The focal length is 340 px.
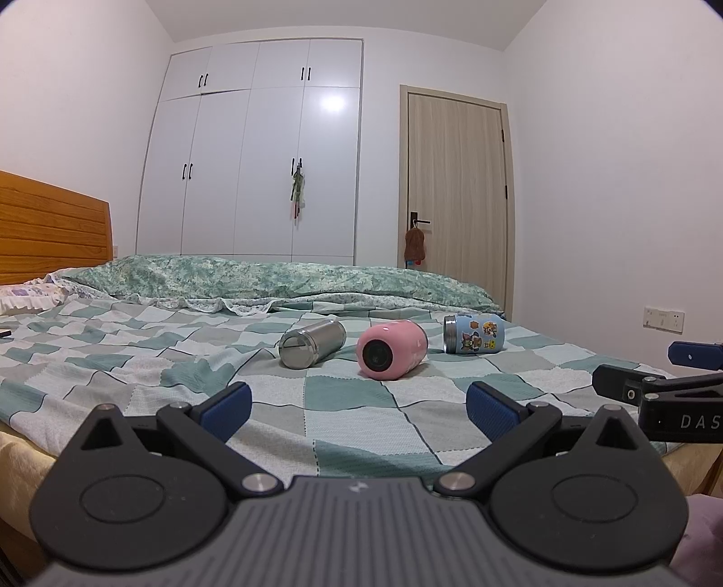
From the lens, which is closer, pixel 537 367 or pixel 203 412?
pixel 203 412

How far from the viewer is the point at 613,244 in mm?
1393

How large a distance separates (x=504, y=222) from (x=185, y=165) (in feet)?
8.122

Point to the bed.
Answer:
(135, 352)

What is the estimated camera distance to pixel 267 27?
210.6cm

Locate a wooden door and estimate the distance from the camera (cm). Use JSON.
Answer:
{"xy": [457, 198], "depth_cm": 235.0}

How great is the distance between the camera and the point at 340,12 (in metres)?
1.998

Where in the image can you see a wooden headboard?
(49, 225)

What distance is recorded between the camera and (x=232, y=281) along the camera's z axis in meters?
1.194

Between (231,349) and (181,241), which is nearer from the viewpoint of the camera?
(231,349)

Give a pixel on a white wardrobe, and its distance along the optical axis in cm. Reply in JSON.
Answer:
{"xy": [253, 171], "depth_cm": 221.8}

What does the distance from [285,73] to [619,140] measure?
2.351m

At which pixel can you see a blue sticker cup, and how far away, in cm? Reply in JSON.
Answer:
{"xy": [472, 334], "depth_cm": 60.8}

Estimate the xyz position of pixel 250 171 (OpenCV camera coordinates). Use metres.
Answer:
(-0.788, -0.932, 2.216)

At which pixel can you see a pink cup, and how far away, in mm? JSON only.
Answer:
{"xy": [392, 349], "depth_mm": 452}

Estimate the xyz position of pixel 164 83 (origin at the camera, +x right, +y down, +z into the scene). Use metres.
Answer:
(-1.674, -1.870, 2.082)

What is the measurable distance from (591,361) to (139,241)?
2.761 metres

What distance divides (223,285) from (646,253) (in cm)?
186.1

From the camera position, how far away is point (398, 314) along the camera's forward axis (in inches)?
41.85

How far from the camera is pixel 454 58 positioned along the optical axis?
225.0cm

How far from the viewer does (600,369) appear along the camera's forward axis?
0.158 metres

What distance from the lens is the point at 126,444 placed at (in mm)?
63
